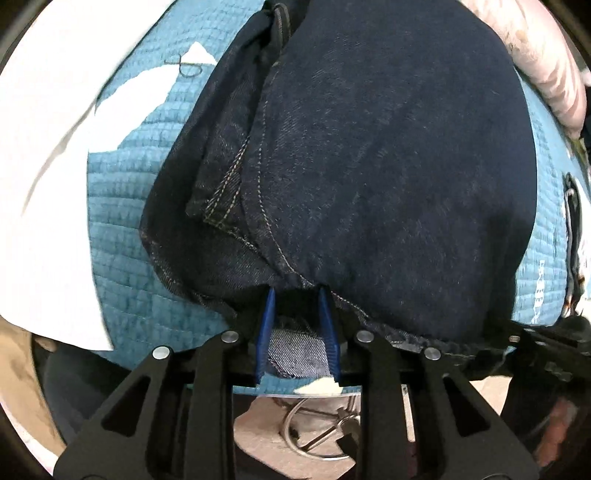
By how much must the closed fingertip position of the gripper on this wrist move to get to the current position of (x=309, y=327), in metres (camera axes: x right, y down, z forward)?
(0.008, 0.016, -0.008)

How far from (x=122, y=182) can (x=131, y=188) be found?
0.033 ft

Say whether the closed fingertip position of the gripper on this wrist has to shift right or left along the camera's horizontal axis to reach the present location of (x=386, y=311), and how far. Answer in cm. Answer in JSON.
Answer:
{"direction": "right", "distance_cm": 5.8}

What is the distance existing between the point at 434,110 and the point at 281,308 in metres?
0.183

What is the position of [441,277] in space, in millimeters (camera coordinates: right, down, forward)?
(105, 28, 137)

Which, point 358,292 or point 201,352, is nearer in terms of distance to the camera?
point 201,352

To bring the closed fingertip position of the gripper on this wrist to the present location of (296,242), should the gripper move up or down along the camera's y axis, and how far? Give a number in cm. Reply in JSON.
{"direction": "up", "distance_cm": 3.3}

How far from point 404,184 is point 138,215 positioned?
6.66 inches

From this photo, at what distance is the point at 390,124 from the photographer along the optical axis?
131 mm

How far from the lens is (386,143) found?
13.1 centimetres

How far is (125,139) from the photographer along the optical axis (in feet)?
0.379

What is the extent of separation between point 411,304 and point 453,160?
0.114 meters

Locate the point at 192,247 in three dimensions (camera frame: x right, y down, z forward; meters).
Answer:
(-0.059, 0.005, 0.121)

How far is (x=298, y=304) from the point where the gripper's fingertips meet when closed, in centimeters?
0.6

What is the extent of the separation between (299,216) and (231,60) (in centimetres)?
11.6

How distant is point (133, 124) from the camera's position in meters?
0.117

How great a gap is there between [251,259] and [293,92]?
107 mm

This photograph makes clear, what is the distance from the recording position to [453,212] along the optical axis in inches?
5.50

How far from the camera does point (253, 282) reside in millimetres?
121

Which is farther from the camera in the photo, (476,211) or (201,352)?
(476,211)

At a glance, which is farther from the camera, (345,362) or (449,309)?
(449,309)

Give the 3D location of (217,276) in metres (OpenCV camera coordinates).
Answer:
(-0.044, 0.021, 0.120)

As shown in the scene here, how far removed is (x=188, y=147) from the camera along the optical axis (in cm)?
11.6

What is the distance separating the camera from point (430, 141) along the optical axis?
134mm

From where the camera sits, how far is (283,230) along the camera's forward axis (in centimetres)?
12.4
